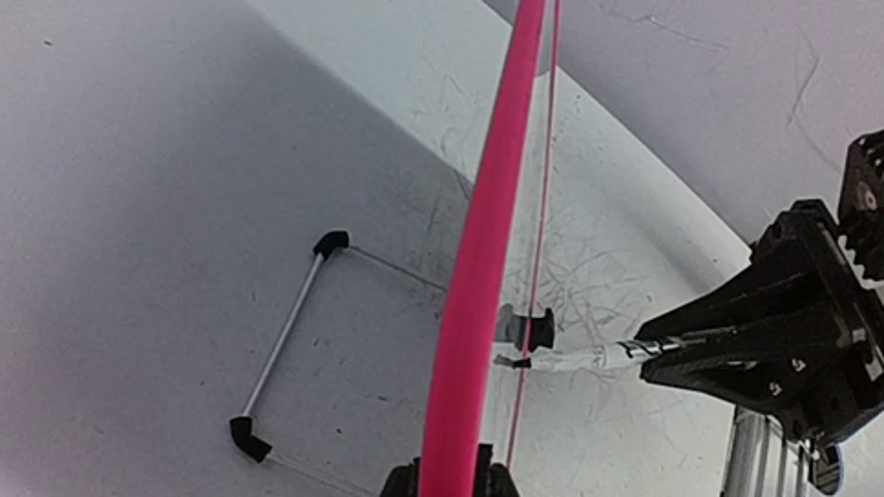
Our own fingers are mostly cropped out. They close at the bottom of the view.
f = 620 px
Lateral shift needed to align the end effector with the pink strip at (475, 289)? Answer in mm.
About 2 mm to the right.
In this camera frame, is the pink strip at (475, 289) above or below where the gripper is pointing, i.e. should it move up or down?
In the picture, up.
